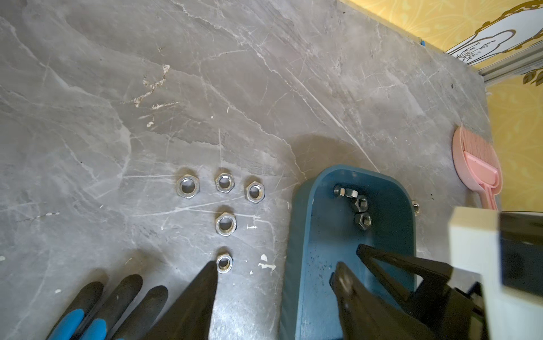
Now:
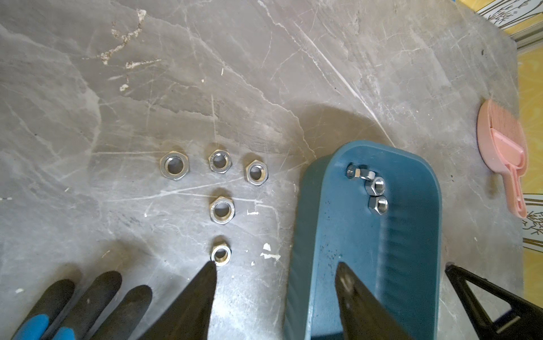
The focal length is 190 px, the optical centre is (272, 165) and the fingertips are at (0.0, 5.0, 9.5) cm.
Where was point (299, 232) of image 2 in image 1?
[292, 244]
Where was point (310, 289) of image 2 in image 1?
[299, 299]
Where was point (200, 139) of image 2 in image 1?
[208, 164]
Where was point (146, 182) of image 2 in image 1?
[164, 200]
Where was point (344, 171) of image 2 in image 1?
[331, 191]
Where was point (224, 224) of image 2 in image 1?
[227, 237]
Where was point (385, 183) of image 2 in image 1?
[368, 200]
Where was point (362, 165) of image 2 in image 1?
[348, 185]
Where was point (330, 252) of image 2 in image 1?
[320, 263]
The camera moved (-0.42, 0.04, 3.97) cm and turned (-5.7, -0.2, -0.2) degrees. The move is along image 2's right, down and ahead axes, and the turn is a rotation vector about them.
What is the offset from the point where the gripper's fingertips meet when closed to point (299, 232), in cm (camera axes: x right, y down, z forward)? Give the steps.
Match in image 1: (292, 244)
Lens distortion: small
Without the rotation = (292, 244) rotated by (5.7, 0.2, 0.2) degrees = (292, 223)
Parallax in y = 223 − 232 = -9 px, too small to triangulate
Depth by eye ≈ 20.4 cm
Right of the camera ≈ 2.9 cm
Down from the camera ≈ 6.8 cm
Offset = (right, down, depth) − fingertips = (2.9, 6.8, 20.4) − (0.0, 5.0, 9.5) = (2.9, 1.8, 10.9) cm
Between the fingers? no
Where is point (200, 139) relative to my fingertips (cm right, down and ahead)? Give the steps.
Match in image 1: (208, 164)
Lens distortion: small
Without the rotation = (208, 164) rotated by (5.7, 0.2, 0.2) degrees = (208, 145)
Parallax in x = 208 − 200 = 8 px, too small to triangulate
Depth by eye ≈ 19.2 cm
Right of the camera ≈ -7.3 cm
Down from the camera ≈ -2.4 cm
Offset = (right, down, depth) − fingertips = (-7.3, -2.4, 19.2) − (0.0, 5.0, 9.5) = (-7.3, -7.4, 9.7) cm
Between the fingers? no
